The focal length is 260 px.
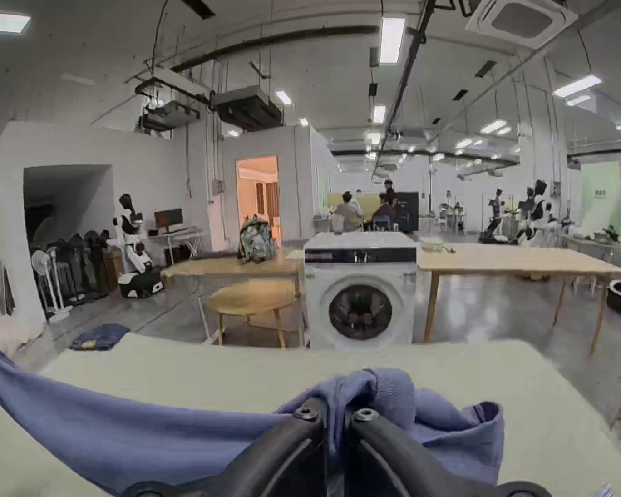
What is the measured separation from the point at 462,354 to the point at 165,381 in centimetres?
100.0

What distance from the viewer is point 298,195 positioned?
20.575ft

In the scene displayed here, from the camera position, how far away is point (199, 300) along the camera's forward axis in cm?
186.4

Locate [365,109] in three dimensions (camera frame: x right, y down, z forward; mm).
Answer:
(1682, -4593, 7636)

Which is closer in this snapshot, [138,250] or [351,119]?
[138,250]

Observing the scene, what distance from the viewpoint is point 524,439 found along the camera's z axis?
325mm

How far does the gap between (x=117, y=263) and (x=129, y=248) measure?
4.311 ft

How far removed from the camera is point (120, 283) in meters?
3.230

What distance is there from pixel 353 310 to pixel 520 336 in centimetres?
165.3

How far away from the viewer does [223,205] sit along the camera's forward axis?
6.532 meters

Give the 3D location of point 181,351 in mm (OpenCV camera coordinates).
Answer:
(-514, 384, 878)

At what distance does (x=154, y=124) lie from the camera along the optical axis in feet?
15.980

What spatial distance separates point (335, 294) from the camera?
134.4 cm

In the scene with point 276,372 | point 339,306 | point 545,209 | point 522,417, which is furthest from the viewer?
point 545,209

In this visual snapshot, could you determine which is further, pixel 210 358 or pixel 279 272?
pixel 279 272

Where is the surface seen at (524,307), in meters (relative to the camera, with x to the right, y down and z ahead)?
(2.387, 0.577, 2.168)

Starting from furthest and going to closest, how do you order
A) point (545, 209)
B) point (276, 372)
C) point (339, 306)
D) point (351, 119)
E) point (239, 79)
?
1. point (351, 119)
2. point (239, 79)
3. point (545, 209)
4. point (339, 306)
5. point (276, 372)

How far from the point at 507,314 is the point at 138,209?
635.3 cm

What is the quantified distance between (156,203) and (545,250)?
6550 mm

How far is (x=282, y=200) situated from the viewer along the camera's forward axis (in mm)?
6378

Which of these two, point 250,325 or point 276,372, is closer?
point 276,372

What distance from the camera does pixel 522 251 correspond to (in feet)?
5.062

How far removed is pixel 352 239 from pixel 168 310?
260.7cm
